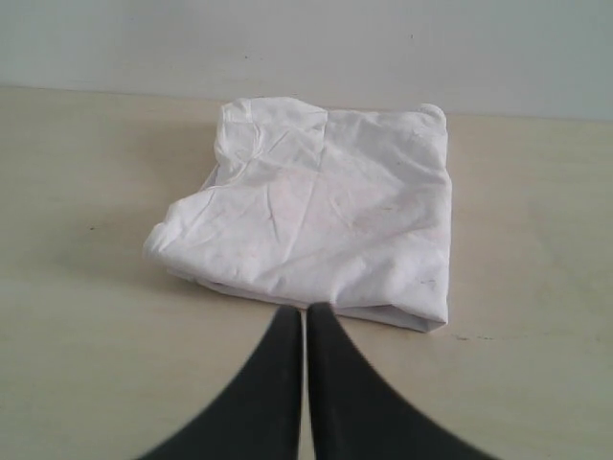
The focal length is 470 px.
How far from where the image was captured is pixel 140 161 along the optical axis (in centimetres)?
55.7

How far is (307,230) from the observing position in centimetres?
40.4

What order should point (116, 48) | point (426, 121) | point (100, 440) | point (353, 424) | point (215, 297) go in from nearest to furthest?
1. point (353, 424)
2. point (100, 440)
3. point (215, 297)
4. point (426, 121)
5. point (116, 48)

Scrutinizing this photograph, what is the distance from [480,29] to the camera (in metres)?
0.569

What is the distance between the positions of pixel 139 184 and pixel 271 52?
266 mm

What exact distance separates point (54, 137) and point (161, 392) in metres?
0.435

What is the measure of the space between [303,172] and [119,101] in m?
0.393

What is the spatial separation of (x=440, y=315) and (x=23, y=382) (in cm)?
28.3

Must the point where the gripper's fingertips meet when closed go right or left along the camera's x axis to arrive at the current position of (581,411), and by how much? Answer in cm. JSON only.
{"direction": "right", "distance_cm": 16.9}

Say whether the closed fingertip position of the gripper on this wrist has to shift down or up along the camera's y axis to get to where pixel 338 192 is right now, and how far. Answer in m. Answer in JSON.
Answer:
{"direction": "up", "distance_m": 0.050}

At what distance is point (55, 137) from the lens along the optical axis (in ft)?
2.007

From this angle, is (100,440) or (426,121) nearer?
(100,440)

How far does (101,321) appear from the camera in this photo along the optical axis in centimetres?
35.6

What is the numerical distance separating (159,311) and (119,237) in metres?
0.111

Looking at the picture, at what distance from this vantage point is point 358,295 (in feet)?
1.132

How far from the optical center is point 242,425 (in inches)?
2.63

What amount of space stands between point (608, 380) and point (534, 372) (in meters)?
0.047

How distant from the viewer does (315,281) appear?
0.354 meters

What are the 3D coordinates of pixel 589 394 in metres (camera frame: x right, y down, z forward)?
(0.182, 0.118, 0.304)

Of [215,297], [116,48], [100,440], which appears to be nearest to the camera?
[100,440]

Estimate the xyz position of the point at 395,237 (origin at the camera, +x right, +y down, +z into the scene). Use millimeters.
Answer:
(74, 23, 390)

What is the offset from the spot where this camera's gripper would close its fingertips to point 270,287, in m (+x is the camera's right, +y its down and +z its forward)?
(-0.027, 0.025, 0.233)

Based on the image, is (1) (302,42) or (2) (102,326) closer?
(2) (102,326)

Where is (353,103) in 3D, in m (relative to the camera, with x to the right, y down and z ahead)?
(0.069, -0.149, 0.668)

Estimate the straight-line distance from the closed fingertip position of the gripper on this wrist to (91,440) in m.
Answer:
0.230

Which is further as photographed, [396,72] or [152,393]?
[396,72]

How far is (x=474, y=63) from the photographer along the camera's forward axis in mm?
597
